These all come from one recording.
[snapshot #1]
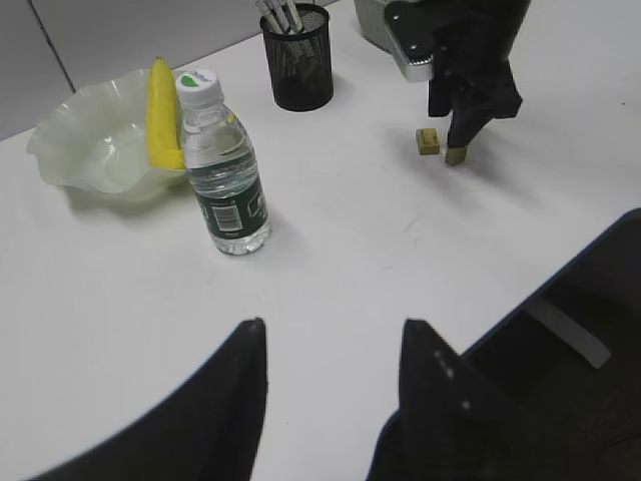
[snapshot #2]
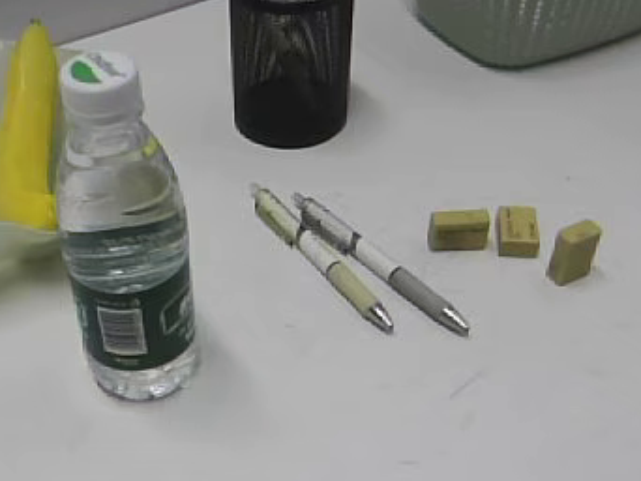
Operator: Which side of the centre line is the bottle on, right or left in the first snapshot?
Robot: left
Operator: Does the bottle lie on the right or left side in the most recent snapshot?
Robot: left
